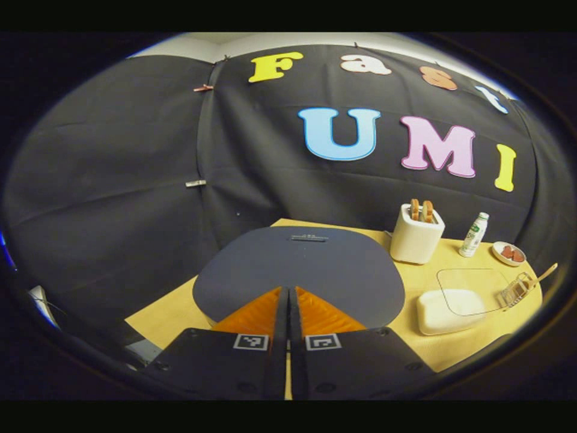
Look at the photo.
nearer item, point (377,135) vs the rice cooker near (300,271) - The rice cooker near (300,271).
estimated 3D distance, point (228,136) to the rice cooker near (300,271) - 93.3 cm.
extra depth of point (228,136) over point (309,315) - 77.3 cm.
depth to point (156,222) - 74.9 cm.
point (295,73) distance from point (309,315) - 96.7 cm.
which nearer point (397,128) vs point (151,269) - Point (397,128).
